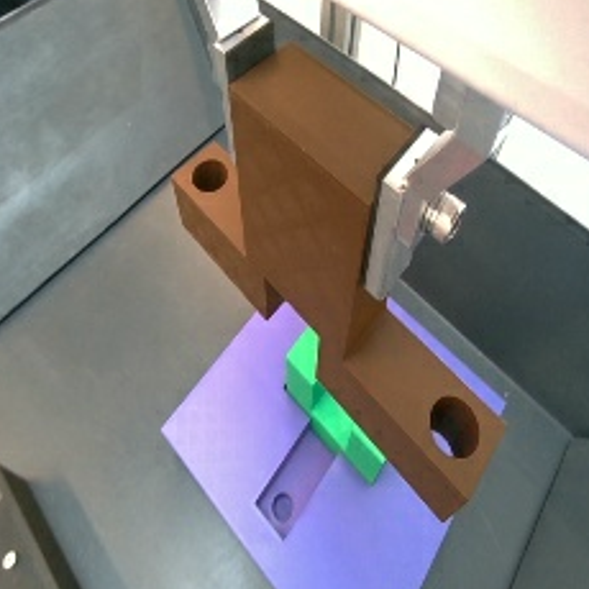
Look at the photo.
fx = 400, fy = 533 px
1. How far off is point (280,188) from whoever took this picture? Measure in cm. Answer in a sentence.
Point (280,188) sits 13.8 cm from the camera.
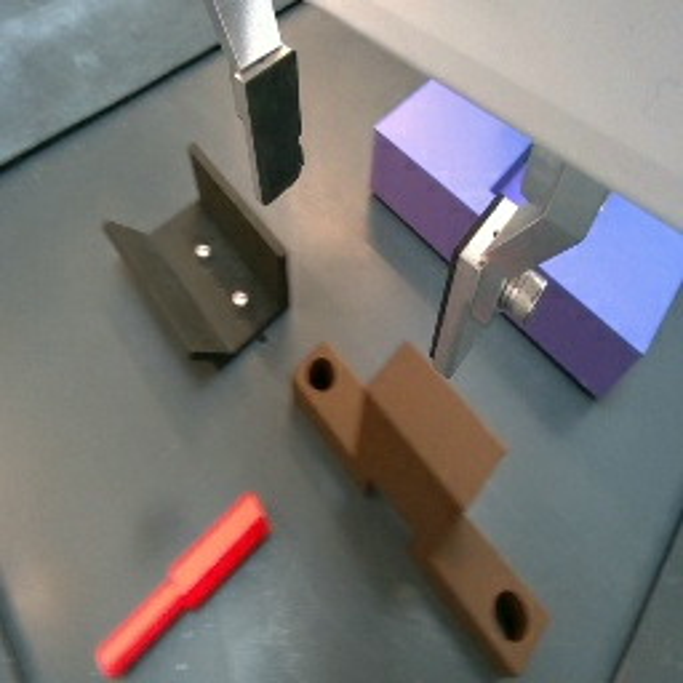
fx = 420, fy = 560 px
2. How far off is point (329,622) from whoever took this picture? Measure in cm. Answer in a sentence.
Point (329,622) sits 24.3 cm from the camera.
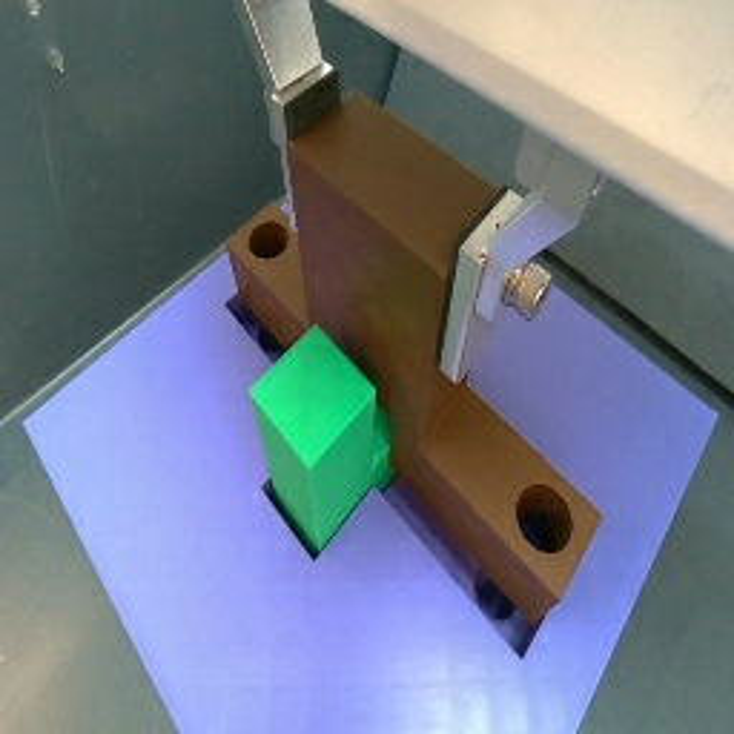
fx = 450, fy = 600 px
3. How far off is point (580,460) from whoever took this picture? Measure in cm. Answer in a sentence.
Point (580,460) sits 19.7 cm from the camera.
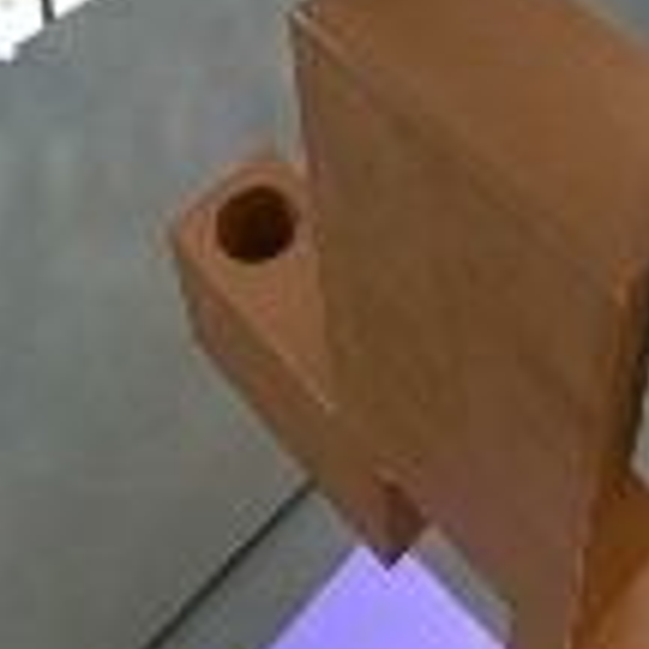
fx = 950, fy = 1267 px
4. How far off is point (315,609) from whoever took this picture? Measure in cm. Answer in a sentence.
Point (315,609) sits 40.5 cm from the camera.
